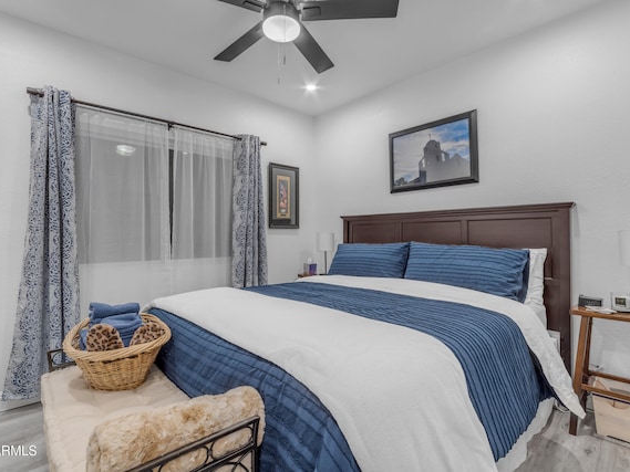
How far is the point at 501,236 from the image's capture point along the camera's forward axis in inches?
103

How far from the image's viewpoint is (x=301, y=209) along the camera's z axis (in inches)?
166

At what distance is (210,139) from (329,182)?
4.91ft

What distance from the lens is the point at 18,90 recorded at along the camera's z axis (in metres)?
2.36

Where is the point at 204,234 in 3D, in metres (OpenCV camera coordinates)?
(-1.09, -0.01, 3.25)

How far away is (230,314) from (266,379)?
545 mm

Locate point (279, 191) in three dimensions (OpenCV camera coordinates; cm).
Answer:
(-42, -52, 391)

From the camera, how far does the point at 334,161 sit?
4076mm

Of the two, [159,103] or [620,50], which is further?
[159,103]

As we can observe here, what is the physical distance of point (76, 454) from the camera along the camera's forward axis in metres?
1.02

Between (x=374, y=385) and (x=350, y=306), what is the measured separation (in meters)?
0.84

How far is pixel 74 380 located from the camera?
1509 mm

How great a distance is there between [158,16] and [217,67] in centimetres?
76

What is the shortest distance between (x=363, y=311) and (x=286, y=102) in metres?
3.00

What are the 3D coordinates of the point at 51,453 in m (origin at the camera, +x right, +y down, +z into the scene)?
(-0.83, 0.69, 1.04)

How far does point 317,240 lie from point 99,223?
209cm

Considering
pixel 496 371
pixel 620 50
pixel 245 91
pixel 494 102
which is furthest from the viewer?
pixel 245 91

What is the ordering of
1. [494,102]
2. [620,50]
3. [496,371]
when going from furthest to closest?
[494,102] > [620,50] > [496,371]

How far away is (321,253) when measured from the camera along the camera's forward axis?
13.8ft

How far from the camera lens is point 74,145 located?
2538 mm

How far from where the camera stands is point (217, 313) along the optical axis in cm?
160

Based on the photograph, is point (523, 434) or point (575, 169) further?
point (575, 169)

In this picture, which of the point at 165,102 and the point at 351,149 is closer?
the point at 165,102
